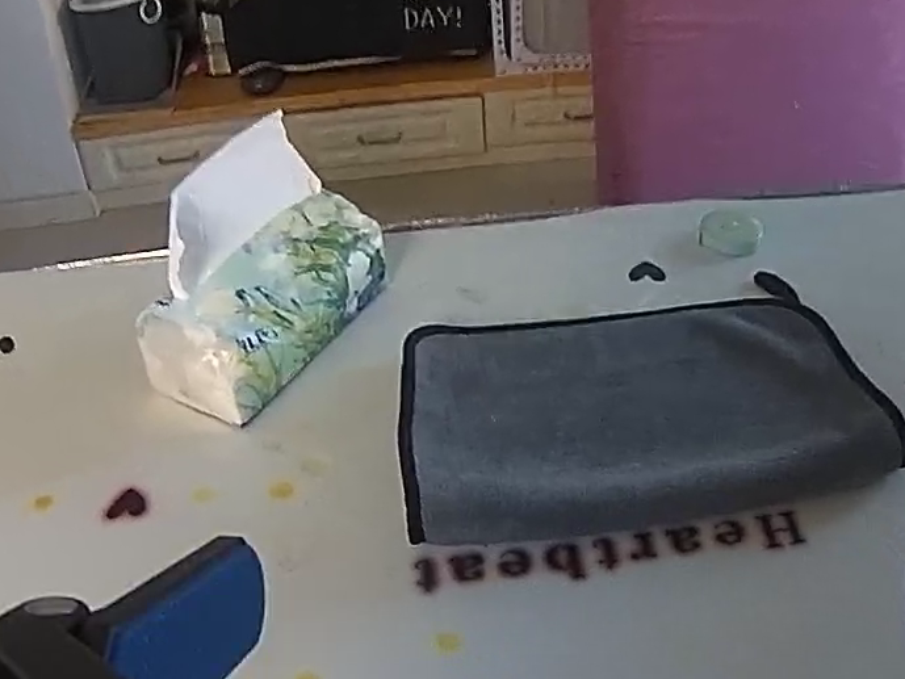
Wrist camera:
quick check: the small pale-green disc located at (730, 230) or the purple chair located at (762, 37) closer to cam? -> The small pale-green disc
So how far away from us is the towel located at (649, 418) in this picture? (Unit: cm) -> About 61.3 cm
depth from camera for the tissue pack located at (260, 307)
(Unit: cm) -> About 60.8 cm
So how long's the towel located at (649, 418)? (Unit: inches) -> About 11.9 in
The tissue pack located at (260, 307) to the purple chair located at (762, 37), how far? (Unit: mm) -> About 1589 mm
